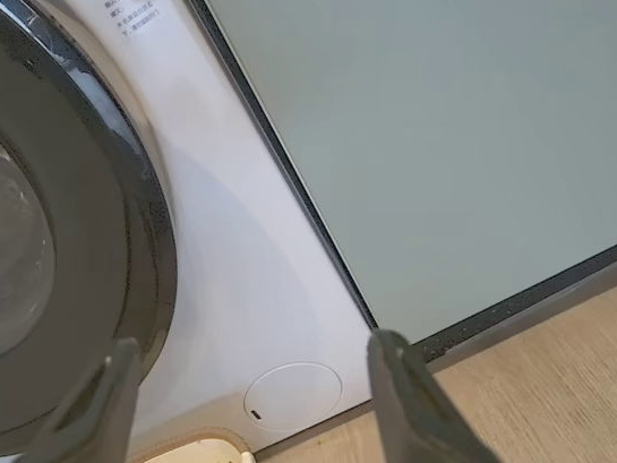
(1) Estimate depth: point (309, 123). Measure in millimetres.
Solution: About 435mm
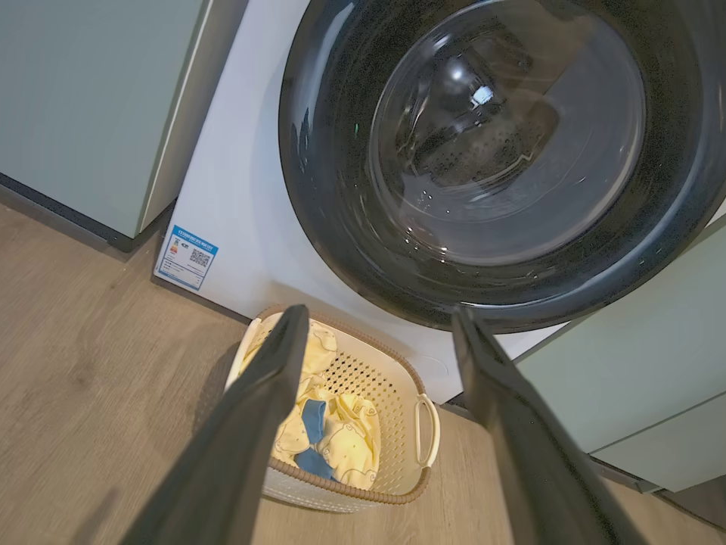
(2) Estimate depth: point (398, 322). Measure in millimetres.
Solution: About 614mm
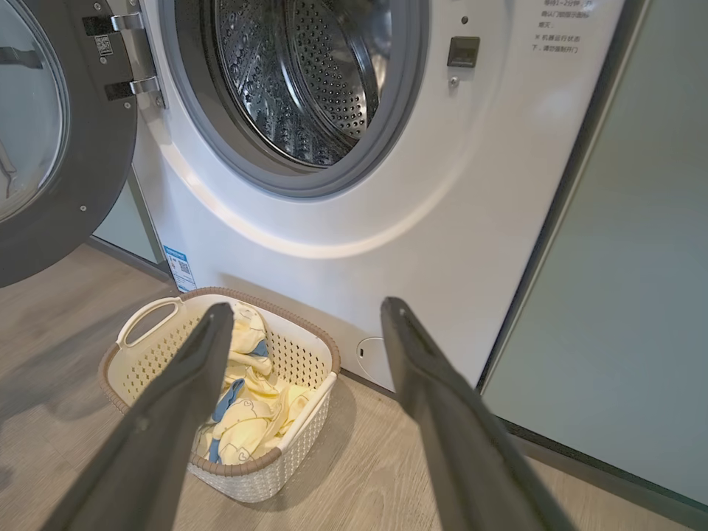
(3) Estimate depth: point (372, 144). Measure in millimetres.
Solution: About 367mm
